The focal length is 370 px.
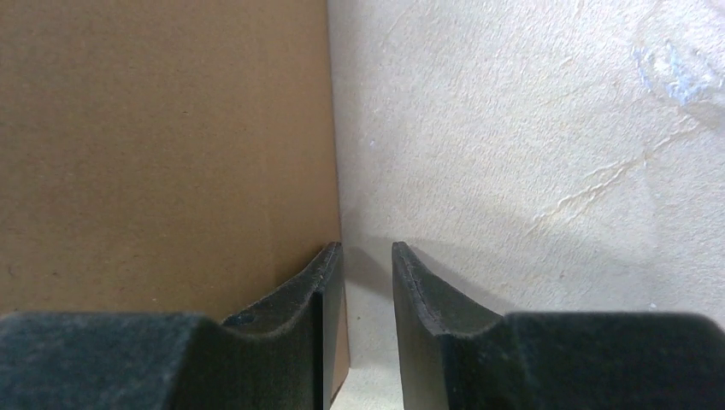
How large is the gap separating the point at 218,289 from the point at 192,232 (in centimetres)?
1.8

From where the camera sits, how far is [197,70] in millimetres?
92

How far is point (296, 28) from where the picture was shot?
0.416 feet

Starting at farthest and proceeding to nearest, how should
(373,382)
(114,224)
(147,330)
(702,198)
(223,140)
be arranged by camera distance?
(373,382)
(702,198)
(223,140)
(114,224)
(147,330)

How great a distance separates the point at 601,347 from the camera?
3.2 centimetres

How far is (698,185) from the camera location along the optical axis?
0.402 feet

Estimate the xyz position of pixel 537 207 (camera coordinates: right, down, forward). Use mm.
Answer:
(63, -2, 138)

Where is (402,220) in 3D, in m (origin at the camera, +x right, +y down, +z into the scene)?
(0.014, 0.004, 0.155)

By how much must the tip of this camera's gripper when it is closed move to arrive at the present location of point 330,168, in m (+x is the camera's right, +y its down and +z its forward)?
(-0.014, -0.033, 0.003)

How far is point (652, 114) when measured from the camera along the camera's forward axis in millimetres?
122

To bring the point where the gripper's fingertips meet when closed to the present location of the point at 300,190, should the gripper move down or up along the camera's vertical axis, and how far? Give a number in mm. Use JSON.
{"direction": "up", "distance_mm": 23}

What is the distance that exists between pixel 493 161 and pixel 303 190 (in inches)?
2.83

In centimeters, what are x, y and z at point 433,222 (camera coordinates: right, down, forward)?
(2.6, 0.5, 15.1)

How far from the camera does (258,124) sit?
0.112 metres

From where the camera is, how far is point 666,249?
0.129 meters

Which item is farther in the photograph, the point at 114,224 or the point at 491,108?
the point at 491,108

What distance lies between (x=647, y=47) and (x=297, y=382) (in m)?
0.142

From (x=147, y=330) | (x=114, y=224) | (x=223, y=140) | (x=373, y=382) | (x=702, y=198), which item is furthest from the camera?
(x=373, y=382)

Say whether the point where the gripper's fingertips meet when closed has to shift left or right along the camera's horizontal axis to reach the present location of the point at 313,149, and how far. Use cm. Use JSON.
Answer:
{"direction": "left", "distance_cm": 2.0}

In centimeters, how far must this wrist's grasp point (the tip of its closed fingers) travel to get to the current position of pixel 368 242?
1.2

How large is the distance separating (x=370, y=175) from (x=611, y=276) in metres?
0.099

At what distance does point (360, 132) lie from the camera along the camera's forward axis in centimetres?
15.1

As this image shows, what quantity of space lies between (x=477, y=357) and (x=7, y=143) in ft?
0.263

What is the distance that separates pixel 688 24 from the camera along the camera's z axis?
0.374ft

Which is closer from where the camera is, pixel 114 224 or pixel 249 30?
pixel 114 224

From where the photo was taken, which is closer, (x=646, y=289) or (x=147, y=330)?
(x=147, y=330)

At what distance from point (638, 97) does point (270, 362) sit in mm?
138
